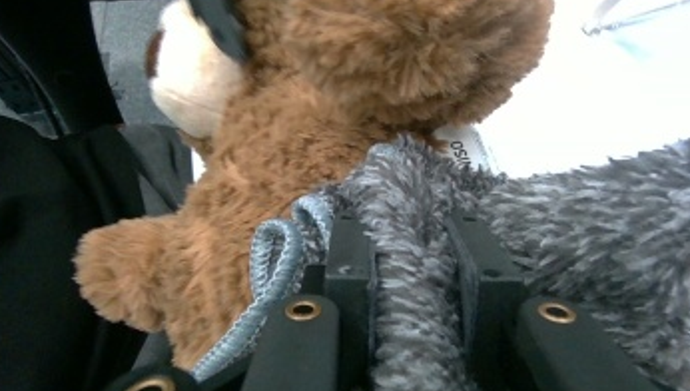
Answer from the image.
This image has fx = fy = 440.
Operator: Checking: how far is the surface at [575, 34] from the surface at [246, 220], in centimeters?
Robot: 28.4 centimeters
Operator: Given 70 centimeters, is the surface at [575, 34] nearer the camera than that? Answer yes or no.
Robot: yes
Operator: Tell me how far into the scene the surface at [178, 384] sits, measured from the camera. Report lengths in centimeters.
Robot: 5.8 centimeters
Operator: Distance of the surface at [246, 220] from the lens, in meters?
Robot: 0.164 meters
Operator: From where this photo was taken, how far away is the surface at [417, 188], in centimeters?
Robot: 11.5 centimeters
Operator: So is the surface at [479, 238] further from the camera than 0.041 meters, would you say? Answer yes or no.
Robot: yes
